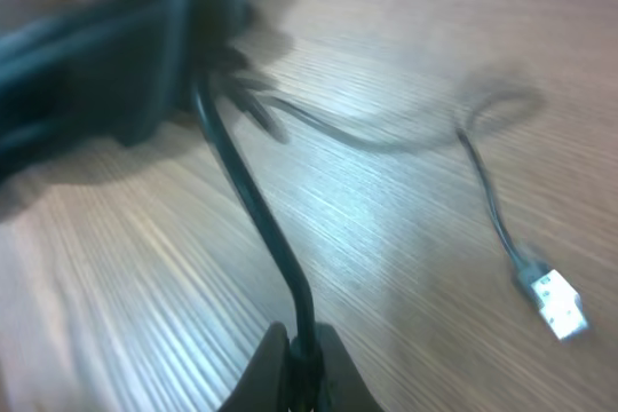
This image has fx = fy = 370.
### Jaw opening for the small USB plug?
15 millimetres

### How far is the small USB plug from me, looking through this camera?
153 millimetres

